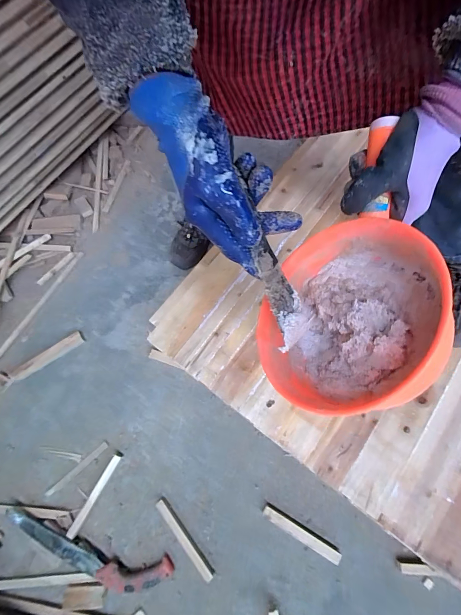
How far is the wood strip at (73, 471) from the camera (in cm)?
73.4
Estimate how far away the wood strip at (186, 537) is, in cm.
68.3
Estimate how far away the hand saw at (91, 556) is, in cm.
66.8
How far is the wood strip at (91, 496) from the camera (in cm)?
70.5
